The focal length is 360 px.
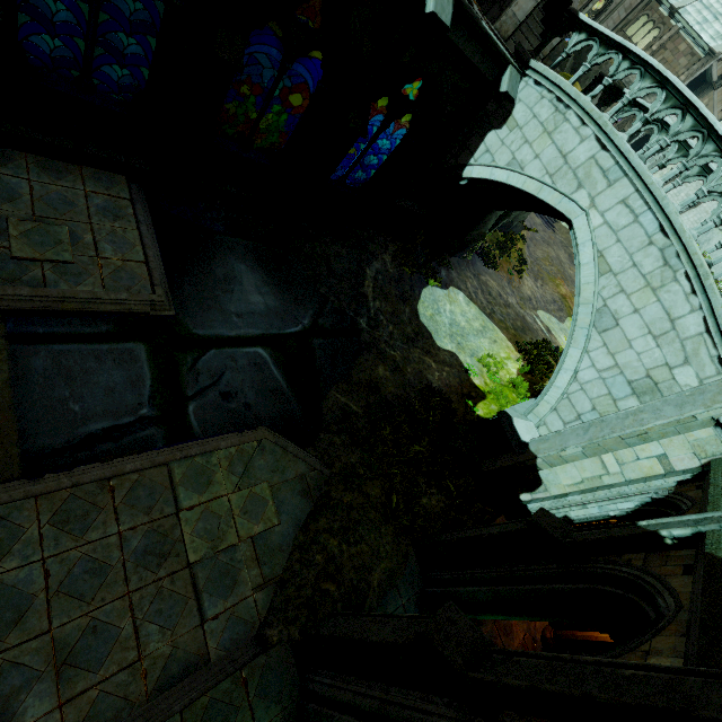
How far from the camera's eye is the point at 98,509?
5102 millimetres

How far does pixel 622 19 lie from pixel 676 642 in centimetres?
4503

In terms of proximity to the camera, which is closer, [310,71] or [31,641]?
[31,641]

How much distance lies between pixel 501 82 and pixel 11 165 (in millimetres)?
10549

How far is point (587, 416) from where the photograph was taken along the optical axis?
8.82m

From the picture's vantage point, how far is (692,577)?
4.27m

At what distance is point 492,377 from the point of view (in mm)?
13305

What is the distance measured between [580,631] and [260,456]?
887cm

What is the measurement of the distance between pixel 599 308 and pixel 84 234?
35.9ft

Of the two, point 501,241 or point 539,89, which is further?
point 501,241

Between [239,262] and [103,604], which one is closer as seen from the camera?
[103,604]

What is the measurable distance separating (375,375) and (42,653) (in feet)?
26.1

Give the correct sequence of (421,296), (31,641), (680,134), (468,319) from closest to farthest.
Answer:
1. (31,641)
2. (680,134)
3. (421,296)
4. (468,319)

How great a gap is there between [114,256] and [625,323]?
10.8 meters

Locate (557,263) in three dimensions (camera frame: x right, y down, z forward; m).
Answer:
(15.98, -7.92, 29.30)

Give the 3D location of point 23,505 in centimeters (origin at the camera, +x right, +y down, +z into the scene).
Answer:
(-435, 187, 465)

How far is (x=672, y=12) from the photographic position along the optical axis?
108 feet

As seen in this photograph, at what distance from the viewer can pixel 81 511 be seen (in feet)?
16.3

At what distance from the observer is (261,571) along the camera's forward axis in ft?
19.7

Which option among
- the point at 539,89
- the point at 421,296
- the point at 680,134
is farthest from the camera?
the point at 421,296

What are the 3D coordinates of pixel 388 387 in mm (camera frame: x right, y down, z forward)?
(790, 757, 10312)

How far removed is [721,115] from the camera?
4066cm

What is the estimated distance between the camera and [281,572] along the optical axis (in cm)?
620
